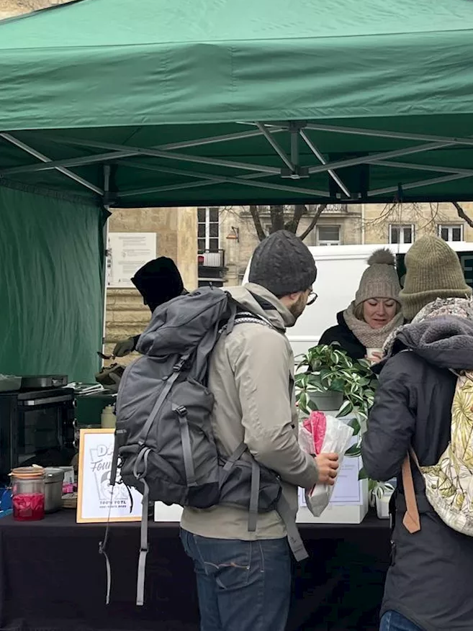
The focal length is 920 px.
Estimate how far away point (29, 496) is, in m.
3.77
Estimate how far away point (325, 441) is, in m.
3.14
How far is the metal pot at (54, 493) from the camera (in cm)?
385.7
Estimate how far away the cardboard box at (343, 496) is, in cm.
354.3
